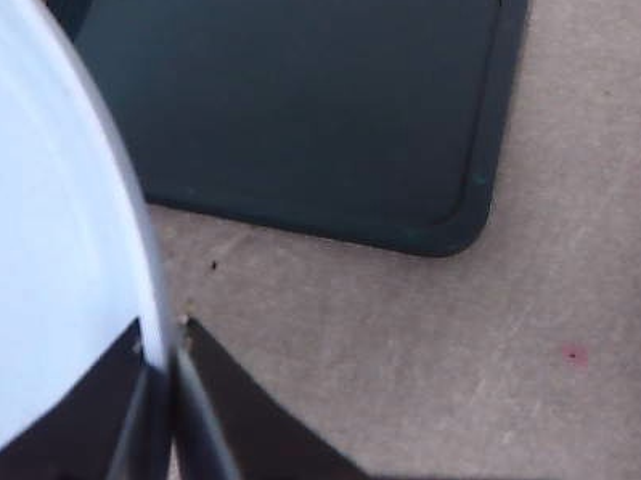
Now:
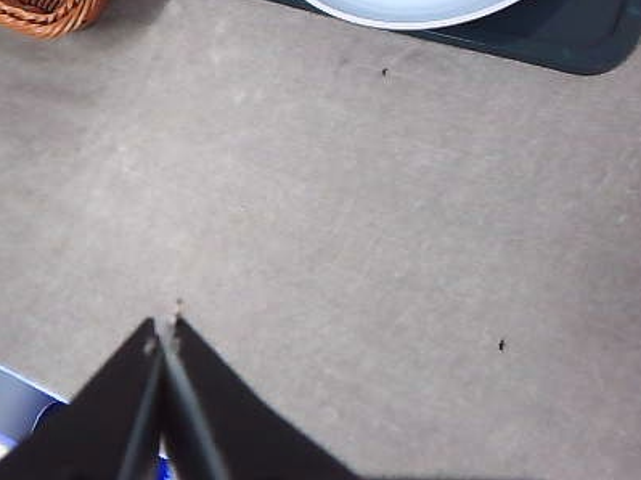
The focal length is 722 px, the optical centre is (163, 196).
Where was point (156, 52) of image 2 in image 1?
out of view
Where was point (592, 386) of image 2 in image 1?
out of view
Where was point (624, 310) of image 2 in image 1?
out of view
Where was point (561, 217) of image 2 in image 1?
[433, 440]
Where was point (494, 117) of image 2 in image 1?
[340, 315]
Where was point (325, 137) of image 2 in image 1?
hidden
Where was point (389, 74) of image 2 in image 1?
[218, 269]
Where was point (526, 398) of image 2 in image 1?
out of view
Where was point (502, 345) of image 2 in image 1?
out of view
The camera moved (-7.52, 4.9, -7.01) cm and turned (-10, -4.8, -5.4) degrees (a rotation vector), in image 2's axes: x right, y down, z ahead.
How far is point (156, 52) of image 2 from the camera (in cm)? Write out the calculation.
In image 1: out of view, so can't triangulate
Estimated depth ≈ 48.0 cm
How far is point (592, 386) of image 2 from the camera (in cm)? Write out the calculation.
In image 1: out of view, so can't triangulate
Estimated depth ≈ 35.2 cm
